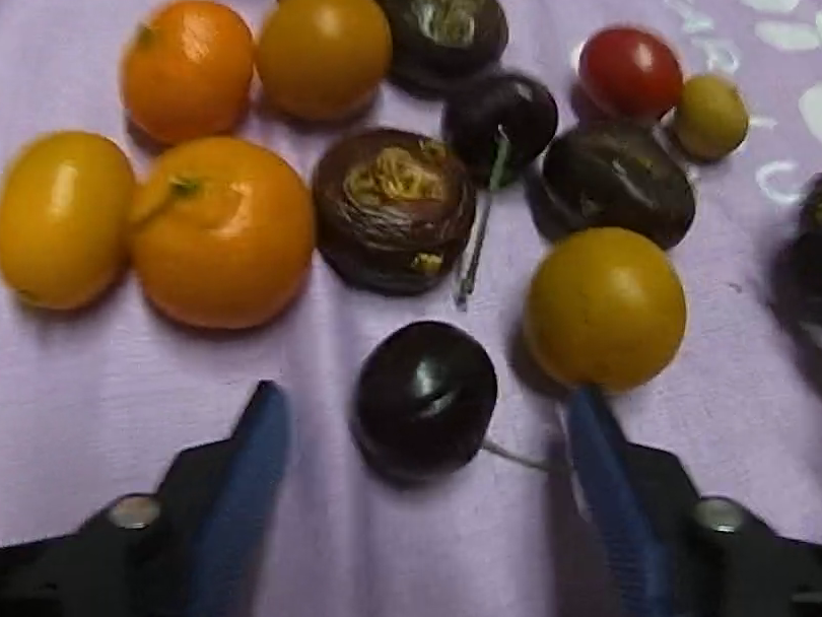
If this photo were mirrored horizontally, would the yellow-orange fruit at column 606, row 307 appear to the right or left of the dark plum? Left.
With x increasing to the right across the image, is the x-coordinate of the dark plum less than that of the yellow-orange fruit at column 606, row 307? Yes.
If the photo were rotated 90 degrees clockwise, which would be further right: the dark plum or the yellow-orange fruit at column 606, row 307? The yellow-orange fruit.
